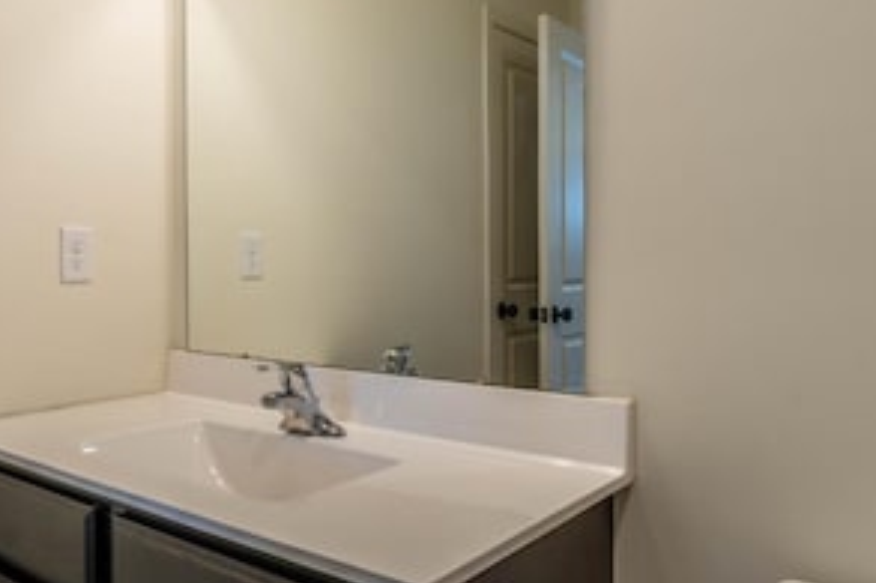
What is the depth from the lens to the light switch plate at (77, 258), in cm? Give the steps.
Edges: (75, 225), (75, 284)
Physical size parallel to the image plane ≈ 12.4 cm
Size in the image = 284 - 225 = 59 px
Focal length ≈ 780 px
Distance = focal length · physical size / size in the image = 780 · 12.4 / 59 = 163.9 cm
